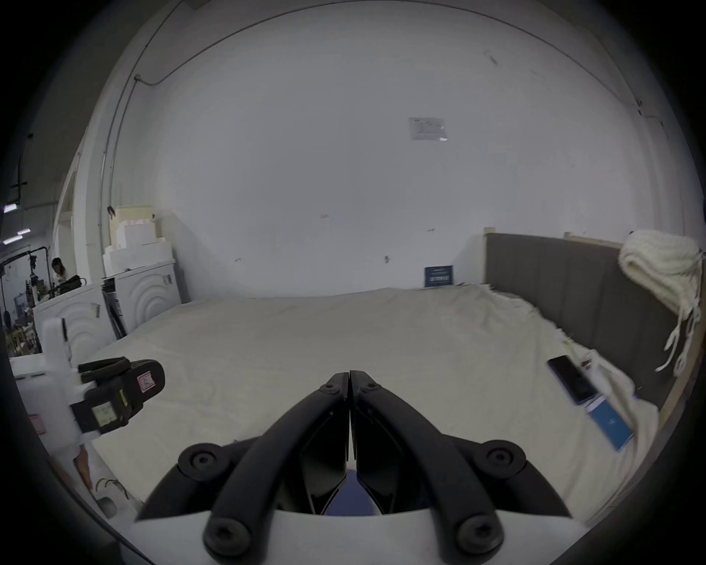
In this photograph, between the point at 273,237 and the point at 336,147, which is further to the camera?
the point at 273,237

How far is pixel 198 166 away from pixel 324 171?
105.4cm

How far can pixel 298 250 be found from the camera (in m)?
1.229

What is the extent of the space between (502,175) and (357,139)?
929mm

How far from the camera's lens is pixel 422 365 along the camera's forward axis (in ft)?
1.587

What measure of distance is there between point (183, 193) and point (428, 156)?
1.810m

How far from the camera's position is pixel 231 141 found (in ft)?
3.569

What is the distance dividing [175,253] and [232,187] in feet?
2.651

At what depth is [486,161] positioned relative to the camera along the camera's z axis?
0.976m

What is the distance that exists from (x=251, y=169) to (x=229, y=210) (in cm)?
31.7

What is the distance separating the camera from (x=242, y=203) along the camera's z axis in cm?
119.3

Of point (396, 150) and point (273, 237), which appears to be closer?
point (396, 150)

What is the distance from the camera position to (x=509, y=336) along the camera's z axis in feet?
1.668

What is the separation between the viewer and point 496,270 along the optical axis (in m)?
0.900

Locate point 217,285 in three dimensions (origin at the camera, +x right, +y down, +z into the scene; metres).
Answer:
(-1.021, 0.022, 1.354)

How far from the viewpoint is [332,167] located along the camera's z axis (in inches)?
43.06

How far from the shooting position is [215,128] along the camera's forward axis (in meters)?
1.067

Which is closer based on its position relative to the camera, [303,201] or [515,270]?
[515,270]

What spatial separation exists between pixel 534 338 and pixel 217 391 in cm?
88.7

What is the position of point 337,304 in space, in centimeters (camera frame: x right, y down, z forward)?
(-7.8, 10.3, 100.3)

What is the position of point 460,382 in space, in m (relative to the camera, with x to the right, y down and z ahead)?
(0.240, 0.223, 0.398)
